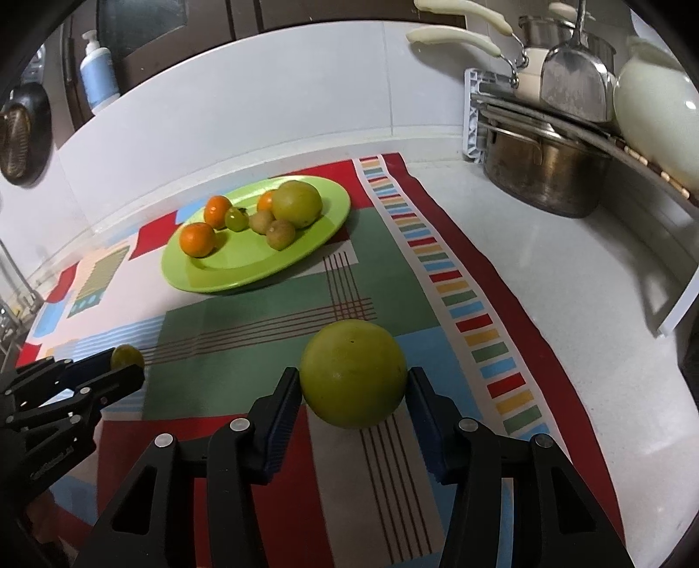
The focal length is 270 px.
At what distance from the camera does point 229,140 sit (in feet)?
1.048

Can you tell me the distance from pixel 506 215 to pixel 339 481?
0.304 meters

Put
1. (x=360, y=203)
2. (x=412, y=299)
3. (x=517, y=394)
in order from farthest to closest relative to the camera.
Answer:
(x=360, y=203), (x=412, y=299), (x=517, y=394)

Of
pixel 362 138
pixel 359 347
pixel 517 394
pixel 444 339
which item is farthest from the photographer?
pixel 362 138

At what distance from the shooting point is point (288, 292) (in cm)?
21.0

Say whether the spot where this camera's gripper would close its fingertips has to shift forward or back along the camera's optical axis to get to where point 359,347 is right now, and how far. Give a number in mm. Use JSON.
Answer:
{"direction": "back", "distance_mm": 29}

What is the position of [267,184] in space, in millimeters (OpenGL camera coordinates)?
(-119, 160, -335)

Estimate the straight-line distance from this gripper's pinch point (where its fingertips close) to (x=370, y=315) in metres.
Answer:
0.064

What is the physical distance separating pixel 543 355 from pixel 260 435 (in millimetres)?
174

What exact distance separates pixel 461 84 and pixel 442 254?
1.102ft

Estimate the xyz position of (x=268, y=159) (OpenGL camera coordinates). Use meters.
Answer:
(-0.126, 0.210, -0.350)

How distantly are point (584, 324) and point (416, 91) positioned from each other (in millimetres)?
387

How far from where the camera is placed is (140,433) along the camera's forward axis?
131 millimetres

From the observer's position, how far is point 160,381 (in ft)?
0.528

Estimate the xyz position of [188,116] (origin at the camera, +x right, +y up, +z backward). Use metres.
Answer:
(-0.242, 0.269, -0.270)

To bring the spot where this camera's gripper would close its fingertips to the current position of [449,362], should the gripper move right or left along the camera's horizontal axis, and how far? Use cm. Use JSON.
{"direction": "right", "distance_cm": 5.7}

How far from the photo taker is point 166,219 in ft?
1.119

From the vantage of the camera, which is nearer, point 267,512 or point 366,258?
point 267,512

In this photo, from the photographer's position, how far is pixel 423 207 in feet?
0.927

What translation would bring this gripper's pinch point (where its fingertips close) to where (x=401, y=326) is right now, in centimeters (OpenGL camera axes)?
(3.1, 1.9, -4.8)

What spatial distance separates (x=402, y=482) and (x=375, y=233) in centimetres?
21.1

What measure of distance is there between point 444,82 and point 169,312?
0.486m

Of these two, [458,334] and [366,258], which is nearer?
[458,334]

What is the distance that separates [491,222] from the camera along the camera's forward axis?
257 millimetres

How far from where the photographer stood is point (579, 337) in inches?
5.89

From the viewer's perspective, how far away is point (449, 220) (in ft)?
0.858

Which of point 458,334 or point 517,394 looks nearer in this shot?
point 517,394
